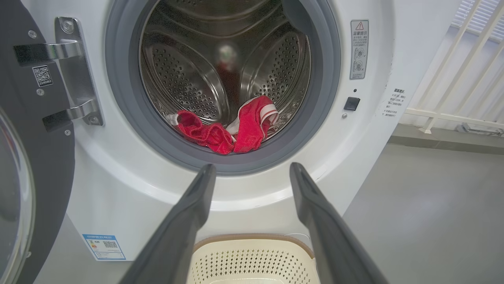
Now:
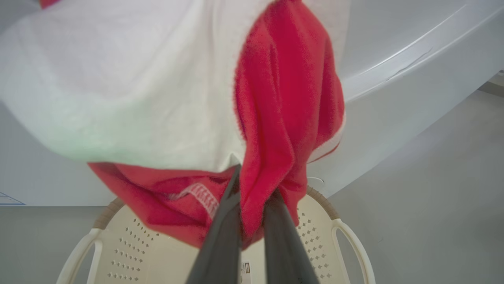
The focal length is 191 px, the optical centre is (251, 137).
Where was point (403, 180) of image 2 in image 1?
[392, 233]
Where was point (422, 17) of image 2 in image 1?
[323, 153]
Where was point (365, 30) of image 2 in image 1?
[302, 159]
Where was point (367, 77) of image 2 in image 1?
[310, 174]
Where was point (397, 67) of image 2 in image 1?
[320, 170]
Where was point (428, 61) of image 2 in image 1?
[332, 167]
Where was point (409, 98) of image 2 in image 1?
[333, 180]
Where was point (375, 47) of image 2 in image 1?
[309, 163]
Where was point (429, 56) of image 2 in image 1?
[331, 165]
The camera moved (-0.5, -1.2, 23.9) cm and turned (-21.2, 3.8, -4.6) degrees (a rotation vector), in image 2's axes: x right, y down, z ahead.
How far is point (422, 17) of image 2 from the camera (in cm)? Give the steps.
Same point in image 1: (323, 153)
Lens distortion: too large to triangulate
Depth ≈ 12.6 cm
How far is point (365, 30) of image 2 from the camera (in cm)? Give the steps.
Same point in image 1: (302, 159)
Lens distortion: small
Corrected for the turn = (302, 159) rotated by (21.2, -3.8, 4.6) degrees = (290, 91)
Parallax in x = 290 − 365 = -75 px
Pixels from centre = 290 − 251 = 39 px
Depth = (focal length × move right − pixels from centre × move ahead) ÷ parallax = (191 × (-0.5) − 39 × 23.9) ÷ (-75) = (-95.5 − 932.1) ÷ (-75) = -1027.6 ÷ (-75) = 13.7 cm
